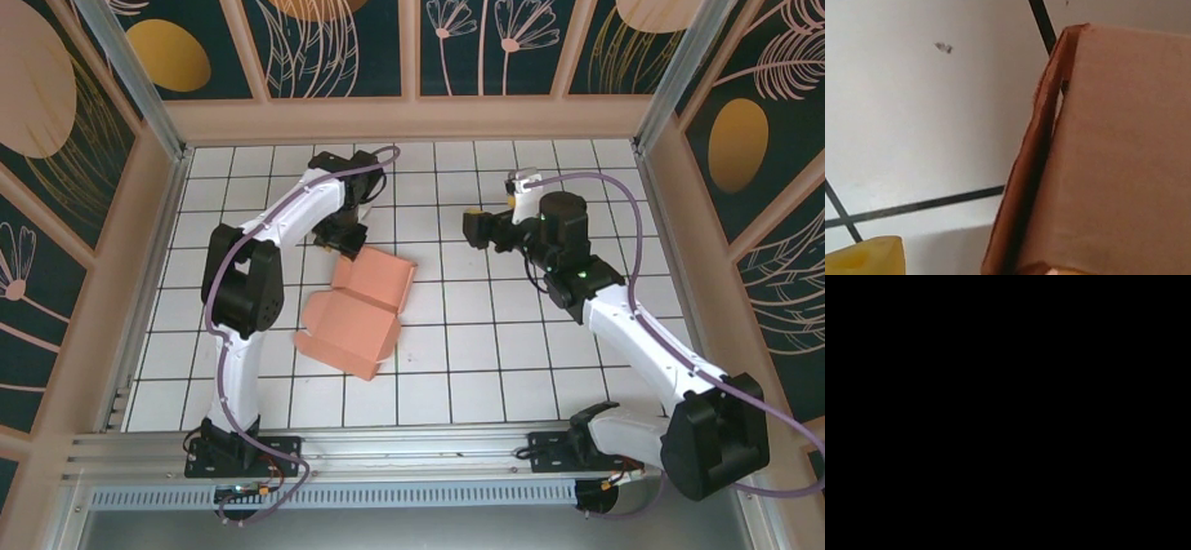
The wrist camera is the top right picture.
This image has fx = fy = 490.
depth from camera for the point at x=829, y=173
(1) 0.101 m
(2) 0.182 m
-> (2)
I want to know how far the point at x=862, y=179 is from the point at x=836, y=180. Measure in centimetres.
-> 1.1 cm.
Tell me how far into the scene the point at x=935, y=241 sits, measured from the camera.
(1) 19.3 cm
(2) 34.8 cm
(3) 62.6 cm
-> (1)
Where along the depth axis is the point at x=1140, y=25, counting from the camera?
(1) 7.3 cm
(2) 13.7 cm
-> (2)
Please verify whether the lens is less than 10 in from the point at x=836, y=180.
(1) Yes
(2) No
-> (1)
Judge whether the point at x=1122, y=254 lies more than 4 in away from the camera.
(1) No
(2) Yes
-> (1)
